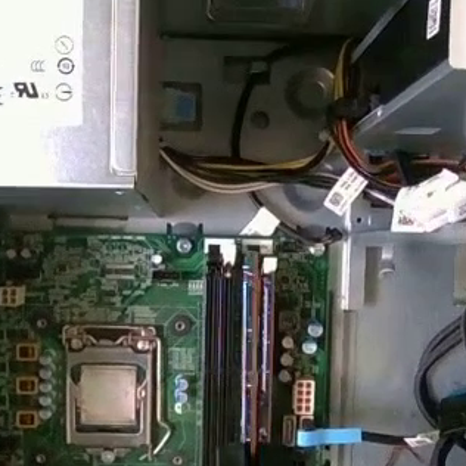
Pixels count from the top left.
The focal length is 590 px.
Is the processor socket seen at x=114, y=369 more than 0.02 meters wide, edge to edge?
yes
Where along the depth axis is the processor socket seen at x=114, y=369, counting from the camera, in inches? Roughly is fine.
12
